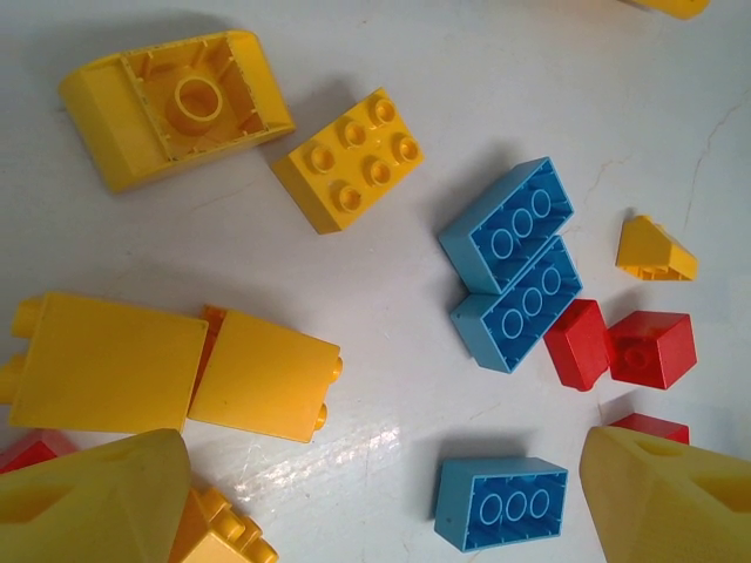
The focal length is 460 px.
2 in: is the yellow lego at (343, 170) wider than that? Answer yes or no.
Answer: No.
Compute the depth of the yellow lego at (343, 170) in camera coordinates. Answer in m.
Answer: The camera is 0.161 m from the yellow lego at (343, 170).
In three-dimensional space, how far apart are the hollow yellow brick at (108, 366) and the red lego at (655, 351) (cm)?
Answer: Approximately 26.1 cm.
